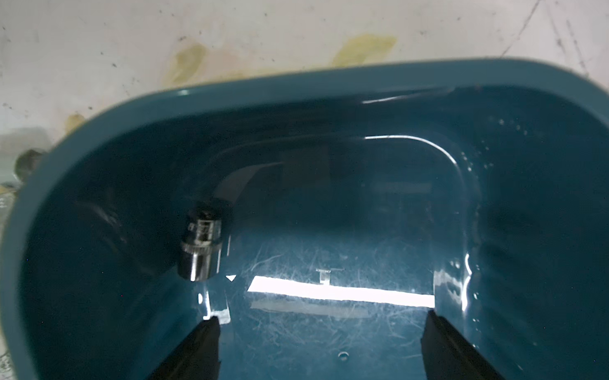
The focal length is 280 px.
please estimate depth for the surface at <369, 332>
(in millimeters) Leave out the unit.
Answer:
144
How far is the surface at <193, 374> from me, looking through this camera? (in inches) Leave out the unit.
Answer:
3.2
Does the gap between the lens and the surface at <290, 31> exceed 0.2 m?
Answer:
No.
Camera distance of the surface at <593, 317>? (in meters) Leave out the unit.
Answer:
0.083
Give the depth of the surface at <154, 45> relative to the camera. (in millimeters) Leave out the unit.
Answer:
119
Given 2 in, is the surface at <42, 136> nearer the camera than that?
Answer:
No.
